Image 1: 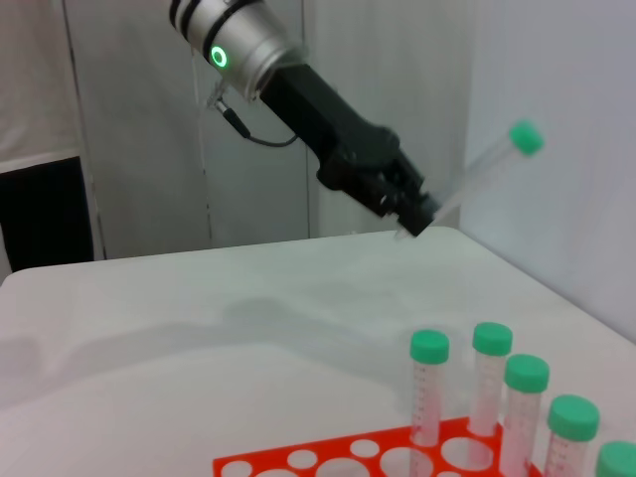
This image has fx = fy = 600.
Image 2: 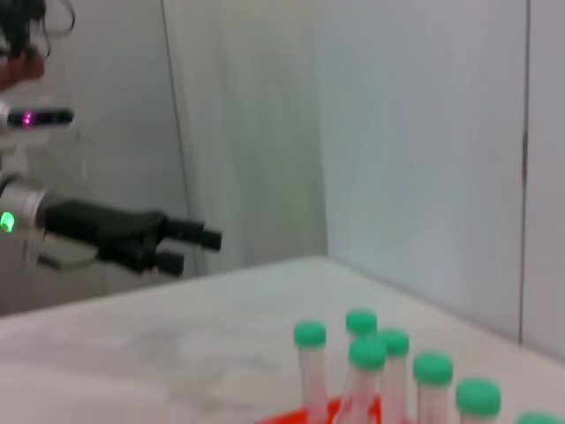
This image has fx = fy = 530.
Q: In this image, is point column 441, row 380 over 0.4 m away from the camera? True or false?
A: false
